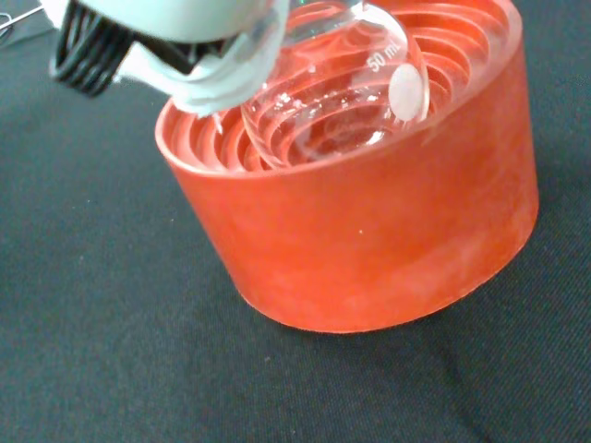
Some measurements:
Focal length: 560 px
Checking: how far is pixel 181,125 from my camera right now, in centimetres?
Depth: 15.6 centimetres.
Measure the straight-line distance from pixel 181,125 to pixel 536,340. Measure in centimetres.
Roughly 10.5 centimetres.
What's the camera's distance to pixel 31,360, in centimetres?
Pixel 31,360 sits about 17.5 centimetres away.
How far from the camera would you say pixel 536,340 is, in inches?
It's about 5.0 inches away.
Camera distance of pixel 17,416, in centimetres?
It's roughly 15.9 centimetres from the lens.
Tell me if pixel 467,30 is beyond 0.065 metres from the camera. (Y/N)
Y
